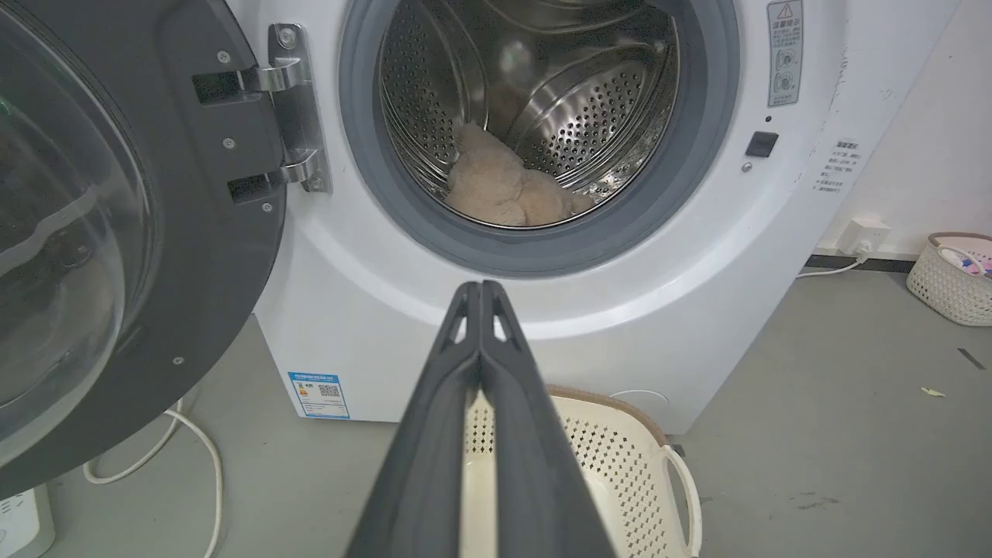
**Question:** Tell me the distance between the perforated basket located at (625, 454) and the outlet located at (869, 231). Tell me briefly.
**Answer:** Around 0.996 meters.

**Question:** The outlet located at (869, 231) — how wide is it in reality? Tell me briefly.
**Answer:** About 0.101 meters across.

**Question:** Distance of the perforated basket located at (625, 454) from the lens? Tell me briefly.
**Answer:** 0.505 meters or so.

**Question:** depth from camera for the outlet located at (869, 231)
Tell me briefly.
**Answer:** The outlet located at (869, 231) sits about 0.947 meters away.

